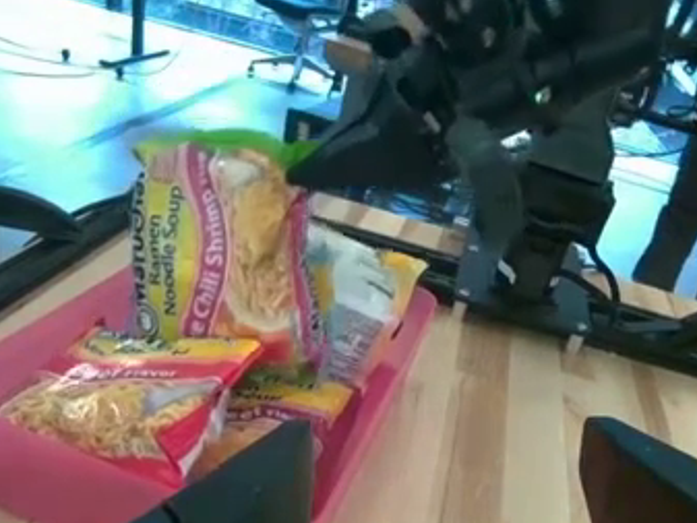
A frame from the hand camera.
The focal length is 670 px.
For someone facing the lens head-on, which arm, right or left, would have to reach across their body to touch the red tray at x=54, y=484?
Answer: left
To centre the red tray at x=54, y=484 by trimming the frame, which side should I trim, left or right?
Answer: right
